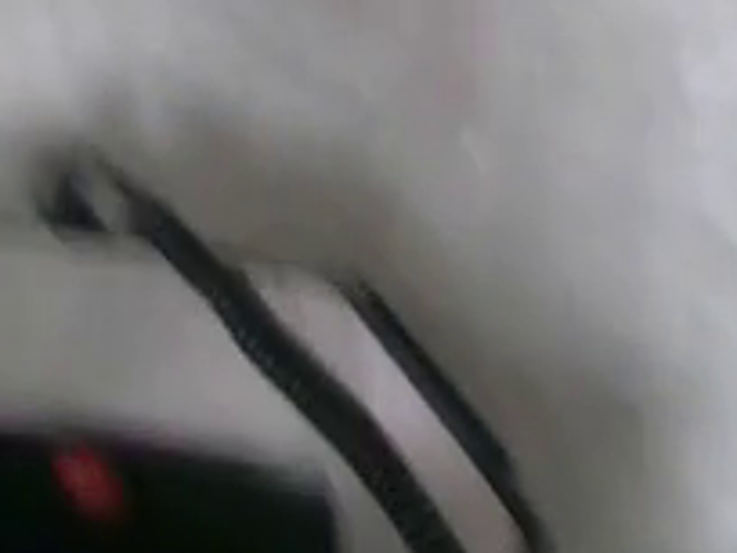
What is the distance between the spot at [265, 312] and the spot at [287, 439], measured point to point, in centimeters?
6.2 cm
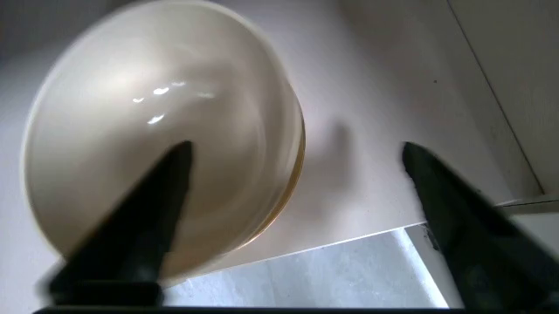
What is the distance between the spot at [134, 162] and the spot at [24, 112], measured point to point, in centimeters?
18.9 cm
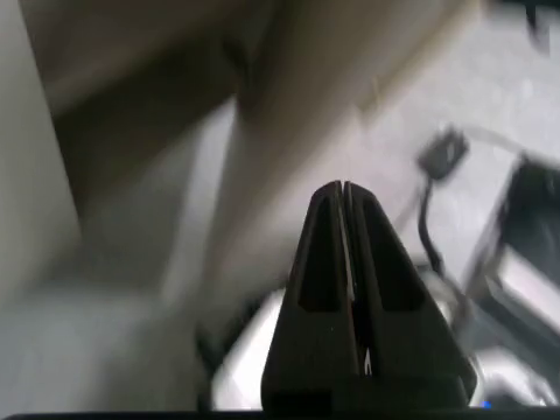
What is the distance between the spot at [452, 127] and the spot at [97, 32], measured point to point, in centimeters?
108.1 cm
